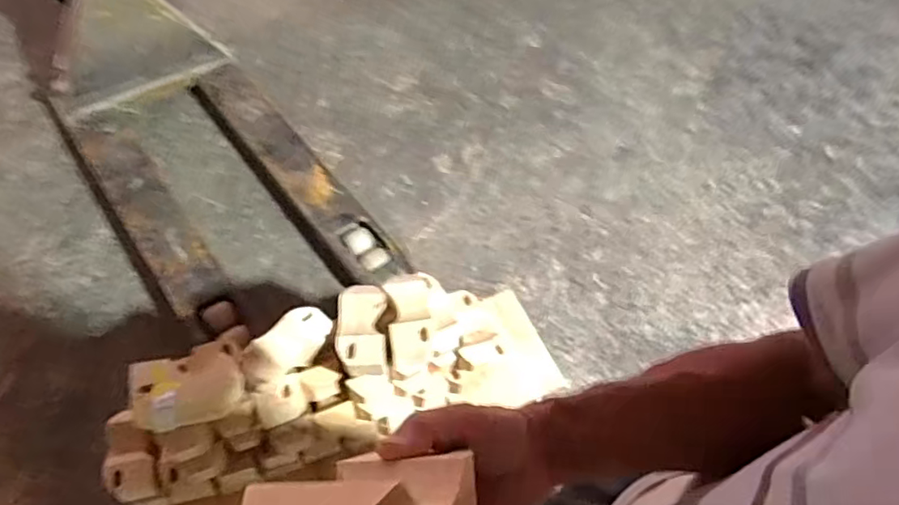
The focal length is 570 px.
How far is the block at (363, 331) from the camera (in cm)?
96.4
